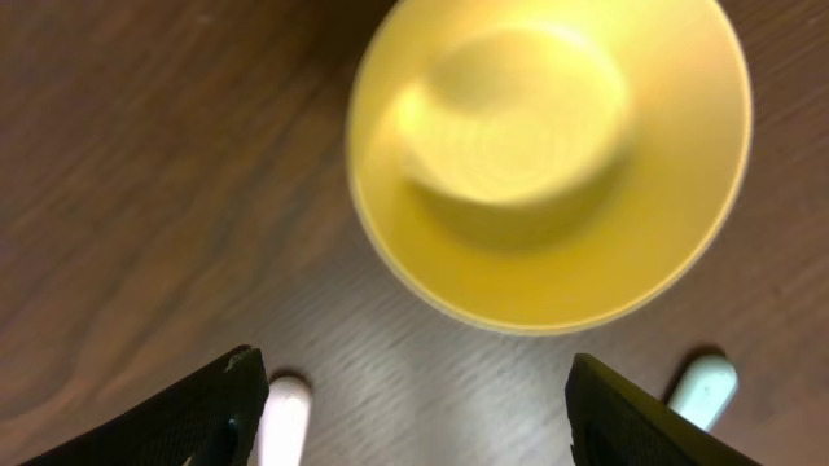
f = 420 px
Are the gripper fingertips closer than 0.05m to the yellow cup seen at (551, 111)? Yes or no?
No.
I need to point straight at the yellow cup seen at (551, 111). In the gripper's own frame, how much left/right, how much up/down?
0.056m right, then 0.045m up.
